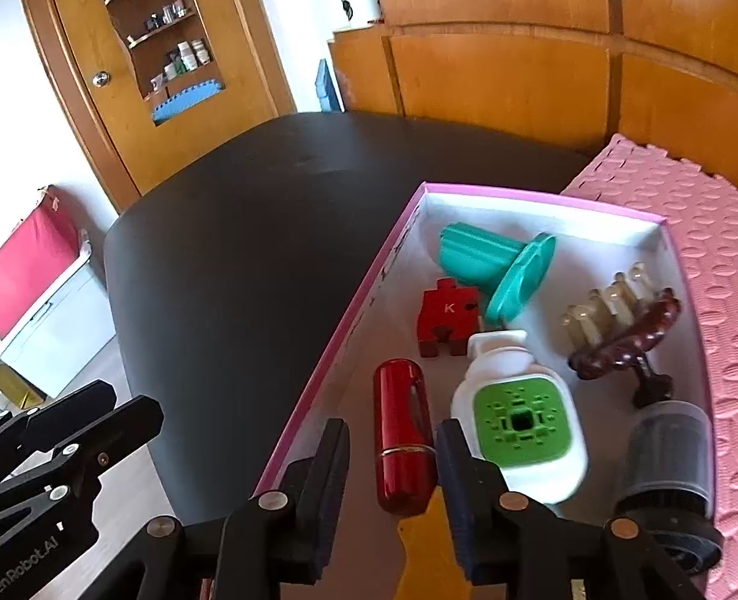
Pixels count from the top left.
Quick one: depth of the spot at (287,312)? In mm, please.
303 mm

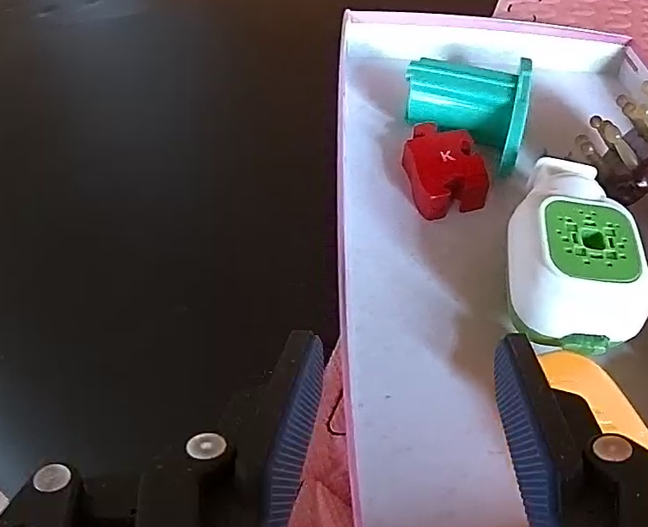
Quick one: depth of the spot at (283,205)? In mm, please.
271 mm

